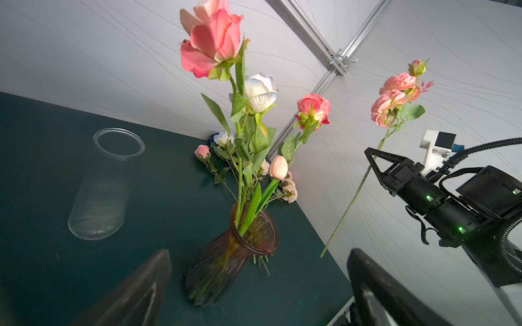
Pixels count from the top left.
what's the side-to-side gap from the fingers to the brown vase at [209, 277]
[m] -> 0.084 m left
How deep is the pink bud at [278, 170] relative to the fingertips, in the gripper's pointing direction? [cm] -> 22.0 cm
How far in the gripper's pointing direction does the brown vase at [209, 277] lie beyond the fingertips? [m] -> 0.145 m
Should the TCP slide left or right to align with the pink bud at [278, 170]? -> Right
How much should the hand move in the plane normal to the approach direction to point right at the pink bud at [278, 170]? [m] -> 0.041 m right, then 0.079 m down
